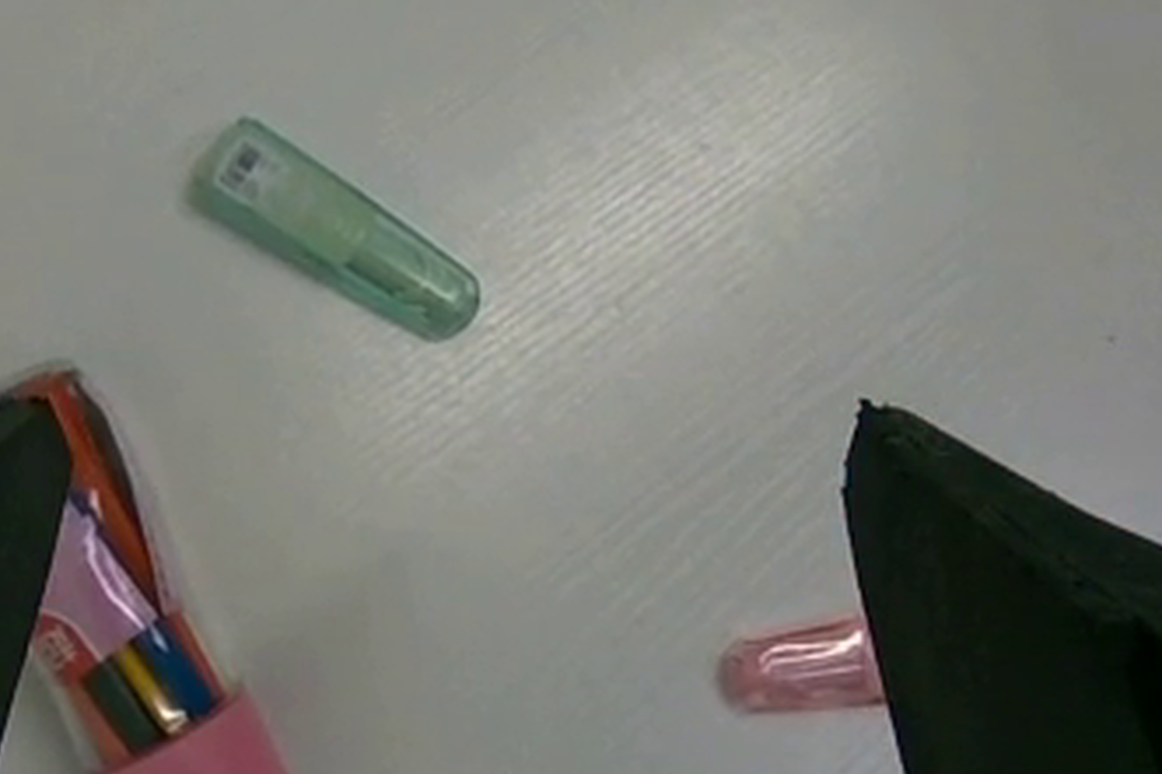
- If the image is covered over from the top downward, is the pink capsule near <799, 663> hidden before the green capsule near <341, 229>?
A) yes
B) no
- B) no
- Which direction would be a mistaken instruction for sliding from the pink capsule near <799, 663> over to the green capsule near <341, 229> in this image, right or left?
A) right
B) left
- A) right
